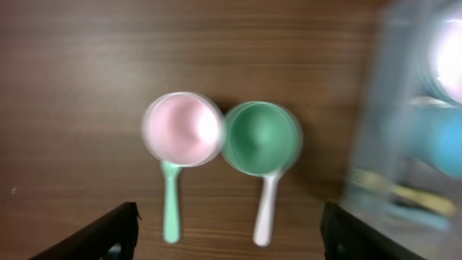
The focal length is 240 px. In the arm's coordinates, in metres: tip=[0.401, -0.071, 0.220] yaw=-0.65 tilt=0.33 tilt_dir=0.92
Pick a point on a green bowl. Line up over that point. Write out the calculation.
Green bowl: pixel (262, 148)
Going straight down, the gripper lands at: (230, 141)
Offset right in the picture ≈ 0.043 m
Offset up in the picture ≈ -0.017 m
Picture right, in the arm's axes = (cos(yaw), sin(yaw)) = (cos(-0.65), sin(-0.65)) = (0.796, -0.605)
Picture up, in the arm's axes = (-sin(yaw), cos(yaw)) = (0.605, 0.796)
Move = offset right * picture right + offset up * picture up = 0.043 * (0.796, -0.605) + (-0.017) * (0.605, 0.796) = (0.024, -0.040) m
New position = tip + move = (0.401, -0.071) + (0.024, -0.040) = (0.425, -0.111) m
Distance to move = sqrt(0.024^2 + (-0.040)^2) = 0.047 m
Lined up to begin with (within 0.02 m)? 0.047 >= 0.02, so no
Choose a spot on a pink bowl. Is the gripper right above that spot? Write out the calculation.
Pink bowl: pixel (183, 118)
Going straight down, the gripper lands at: (230, 141)
Offset right in the picture ≈ -0.064 m
Offset up in the picture ≈ 0.022 m
Picture right, in the arm's axes = (cos(yaw), sin(yaw)) = (cos(-0.65), sin(-0.65)) = (0.796, -0.605)
Picture up, in the arm's axes = (-sin(yaw), cos(yaw)) = (0.605, 0.796)
Move = offset right * picture right + offset up * picture up = -0.064 * (0.796, -0.605) + 0.022 * (0.605, 0.796) = (-0.038, 0.056) m
New position = tip + move = (0.401, -0.071) + (-0.038, 0.056) = (0.363, -0.015) m
Distance to move = sqrt((-0.038)^2 + 0.056^2) = 0.068 m
Lined up (within 0.02 m)? 0.068 >= 0.02, so no
